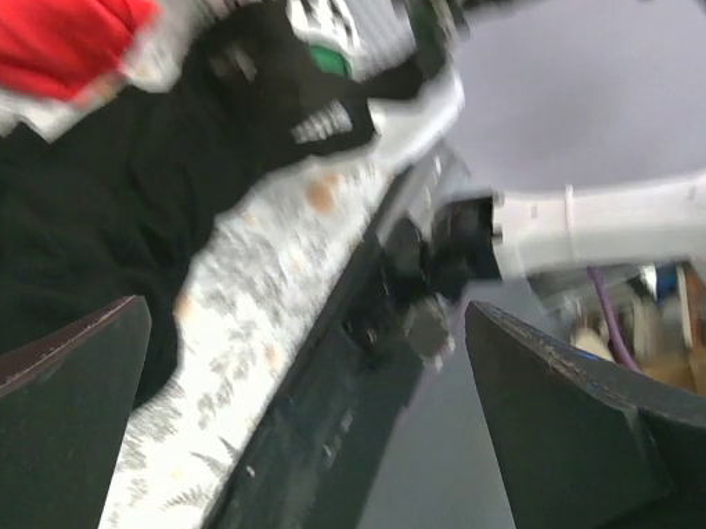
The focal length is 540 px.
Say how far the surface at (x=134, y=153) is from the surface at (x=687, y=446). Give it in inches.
about 15.8 inches

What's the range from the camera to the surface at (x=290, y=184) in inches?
about 22.2 inches

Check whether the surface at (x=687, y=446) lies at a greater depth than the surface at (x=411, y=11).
no

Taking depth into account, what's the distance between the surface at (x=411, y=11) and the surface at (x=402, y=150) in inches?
about 9.7 inches

